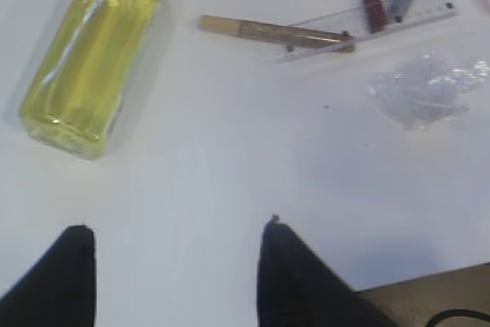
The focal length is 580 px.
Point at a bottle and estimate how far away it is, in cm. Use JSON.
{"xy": [71, 104], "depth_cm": 38.3}
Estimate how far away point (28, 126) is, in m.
0.402
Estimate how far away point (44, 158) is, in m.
0.427
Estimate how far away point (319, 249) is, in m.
0.423
